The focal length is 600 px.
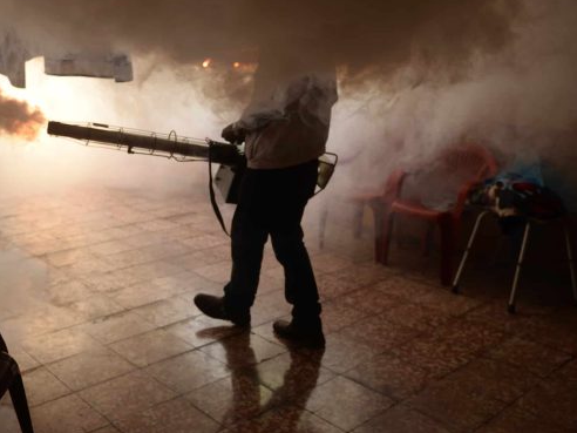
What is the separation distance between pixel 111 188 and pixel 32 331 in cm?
402

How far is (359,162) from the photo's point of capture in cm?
558

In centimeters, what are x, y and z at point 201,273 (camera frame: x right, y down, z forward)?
(-71, 47, 487)

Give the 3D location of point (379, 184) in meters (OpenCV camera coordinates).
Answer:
(0.81, -0.28, 5.47)

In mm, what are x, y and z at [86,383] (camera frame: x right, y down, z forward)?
(-1089, 897, 3189)

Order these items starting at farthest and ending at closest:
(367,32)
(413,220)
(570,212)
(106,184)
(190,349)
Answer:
(106,184) → (413,220) → (570,212) → (190,349) → (367,32)

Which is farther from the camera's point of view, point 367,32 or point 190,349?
point 190,349

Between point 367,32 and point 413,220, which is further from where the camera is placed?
point 413,220

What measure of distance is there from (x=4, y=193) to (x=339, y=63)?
18.6ft

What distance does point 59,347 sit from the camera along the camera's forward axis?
3557 mm

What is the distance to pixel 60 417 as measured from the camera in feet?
9.44

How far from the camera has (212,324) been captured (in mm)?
3959

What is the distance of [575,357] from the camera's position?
3.72m

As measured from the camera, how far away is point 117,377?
326 cm

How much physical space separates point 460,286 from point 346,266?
94cm

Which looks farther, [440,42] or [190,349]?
[190,349]

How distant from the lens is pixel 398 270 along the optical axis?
5.16m

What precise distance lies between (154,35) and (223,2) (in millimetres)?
343

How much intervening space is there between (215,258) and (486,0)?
3.38m

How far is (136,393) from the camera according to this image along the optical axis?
311 cm

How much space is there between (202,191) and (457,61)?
16.4 ft

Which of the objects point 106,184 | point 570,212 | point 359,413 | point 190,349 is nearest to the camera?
point 359,413

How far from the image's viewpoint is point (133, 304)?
4.22 meters
